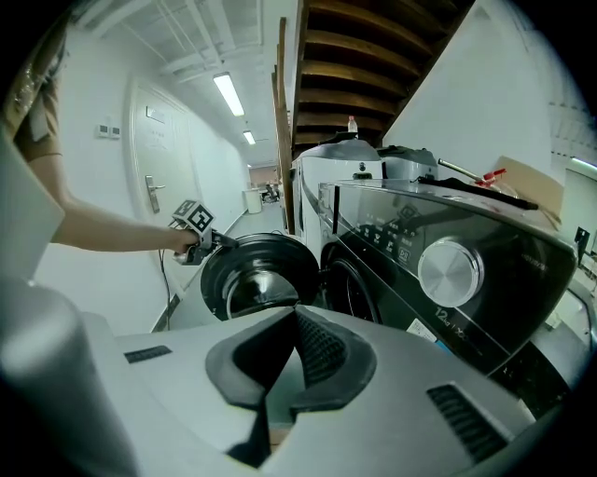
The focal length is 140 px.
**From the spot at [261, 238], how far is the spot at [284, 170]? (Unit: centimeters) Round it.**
approx 145cm

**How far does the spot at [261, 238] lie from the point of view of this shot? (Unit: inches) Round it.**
About 18in.

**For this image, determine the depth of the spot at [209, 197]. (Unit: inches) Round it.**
Around 80in.

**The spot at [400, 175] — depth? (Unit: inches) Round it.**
Around 37in.

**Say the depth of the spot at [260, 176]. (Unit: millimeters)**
About 4065mm.

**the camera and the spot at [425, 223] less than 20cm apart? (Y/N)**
Y

